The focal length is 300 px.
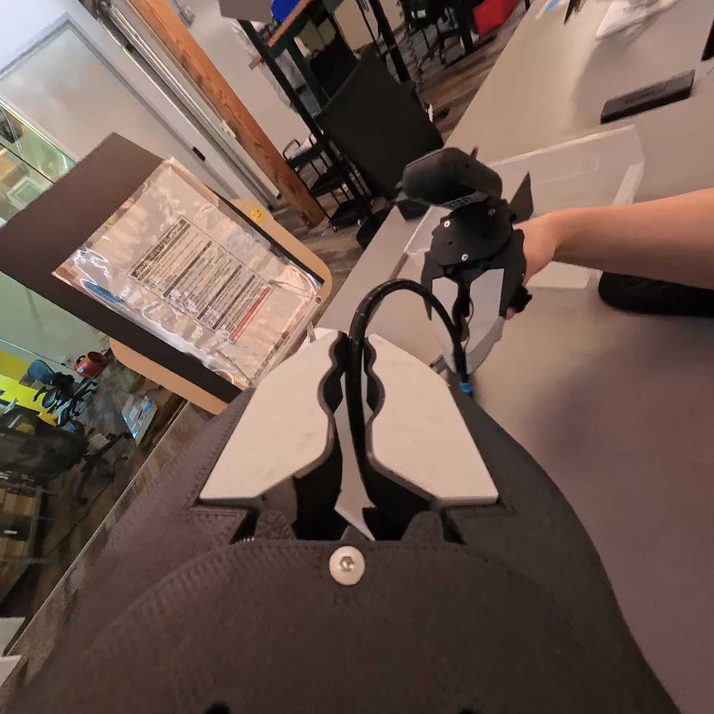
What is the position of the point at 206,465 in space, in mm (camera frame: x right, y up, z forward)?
(-35, -25, 70)

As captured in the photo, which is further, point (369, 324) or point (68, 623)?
point (68, 623)

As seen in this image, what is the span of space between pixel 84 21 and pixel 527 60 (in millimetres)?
4057

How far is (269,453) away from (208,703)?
0.041 metres

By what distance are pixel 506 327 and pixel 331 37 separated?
3346mm

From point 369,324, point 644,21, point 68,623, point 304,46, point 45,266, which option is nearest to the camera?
point 45,266

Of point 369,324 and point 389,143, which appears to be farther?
point 389,143

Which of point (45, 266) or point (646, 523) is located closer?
point (646, 523)

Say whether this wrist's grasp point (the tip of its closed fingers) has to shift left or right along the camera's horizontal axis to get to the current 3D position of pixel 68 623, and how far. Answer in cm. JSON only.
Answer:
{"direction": "left", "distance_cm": 186.4}

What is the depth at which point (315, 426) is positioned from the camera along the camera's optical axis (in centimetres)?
8.1

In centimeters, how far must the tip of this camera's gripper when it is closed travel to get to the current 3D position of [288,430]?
7.2

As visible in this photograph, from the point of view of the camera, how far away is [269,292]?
21.28 inches

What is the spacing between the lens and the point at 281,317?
546mm

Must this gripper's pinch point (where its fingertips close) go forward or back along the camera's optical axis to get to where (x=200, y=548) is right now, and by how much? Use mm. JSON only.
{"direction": "back", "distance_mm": 90}

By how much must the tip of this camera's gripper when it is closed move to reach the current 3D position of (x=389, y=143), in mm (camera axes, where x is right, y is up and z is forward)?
(117, 747, 914)

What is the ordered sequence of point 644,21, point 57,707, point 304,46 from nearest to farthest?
1. point 57,707
2. point 644,21
3. point 304,46

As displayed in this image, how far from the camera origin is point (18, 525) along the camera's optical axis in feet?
9.015

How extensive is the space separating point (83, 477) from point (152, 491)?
4116 mm

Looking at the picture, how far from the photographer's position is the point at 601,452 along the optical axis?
324 mm

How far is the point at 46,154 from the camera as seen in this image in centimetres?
274.8

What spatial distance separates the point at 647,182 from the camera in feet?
1.553

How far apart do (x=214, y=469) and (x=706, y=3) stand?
1270 millimetres

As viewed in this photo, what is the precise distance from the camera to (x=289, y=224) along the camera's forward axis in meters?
3.821

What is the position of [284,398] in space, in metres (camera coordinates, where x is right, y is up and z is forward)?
(-0.022, -0.012, 0.090)

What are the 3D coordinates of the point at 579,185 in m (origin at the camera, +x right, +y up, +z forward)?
(0.371, 0.286, 0.499)

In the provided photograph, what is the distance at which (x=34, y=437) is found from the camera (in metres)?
2.493

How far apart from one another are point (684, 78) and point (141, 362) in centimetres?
107.1
